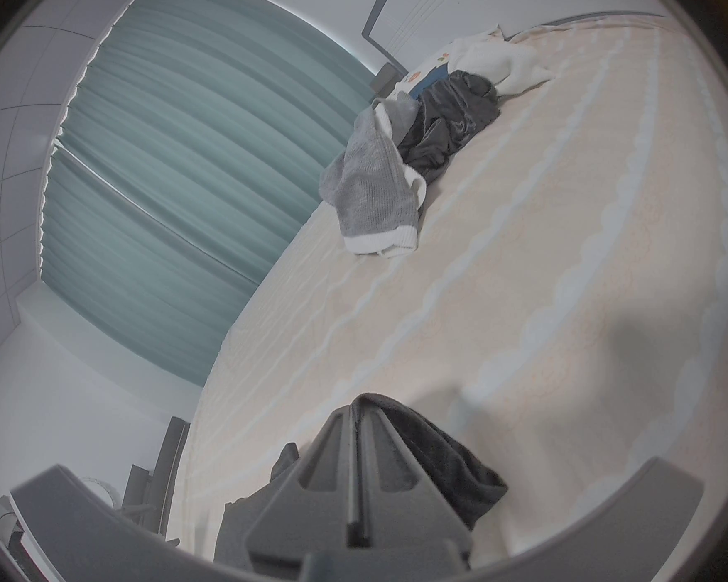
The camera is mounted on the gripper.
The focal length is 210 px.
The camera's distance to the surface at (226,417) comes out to 39.0 cm.
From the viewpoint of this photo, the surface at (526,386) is 8.1 cm away.
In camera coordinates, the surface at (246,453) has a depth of 24.1 cm.
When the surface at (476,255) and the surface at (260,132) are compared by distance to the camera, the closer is the surface at (476,255).
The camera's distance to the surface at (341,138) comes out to 123.0 cm.
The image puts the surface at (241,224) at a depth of 134.2 cm.
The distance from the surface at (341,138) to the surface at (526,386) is 156.4 cm.
